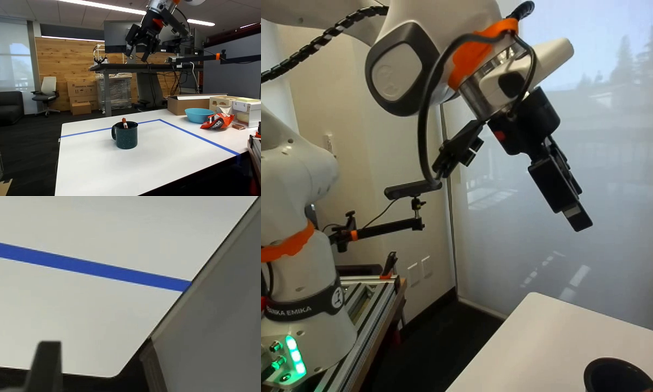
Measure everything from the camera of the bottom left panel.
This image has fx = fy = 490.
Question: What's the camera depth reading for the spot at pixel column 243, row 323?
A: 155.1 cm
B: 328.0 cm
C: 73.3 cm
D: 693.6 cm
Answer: A

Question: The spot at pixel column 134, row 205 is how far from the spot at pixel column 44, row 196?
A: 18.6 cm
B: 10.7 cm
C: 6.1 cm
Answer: B

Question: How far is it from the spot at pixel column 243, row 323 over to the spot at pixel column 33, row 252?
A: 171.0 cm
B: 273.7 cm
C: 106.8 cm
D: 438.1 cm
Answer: C

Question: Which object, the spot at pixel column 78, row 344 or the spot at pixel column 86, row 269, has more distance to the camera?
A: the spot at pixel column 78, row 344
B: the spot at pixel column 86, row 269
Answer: A

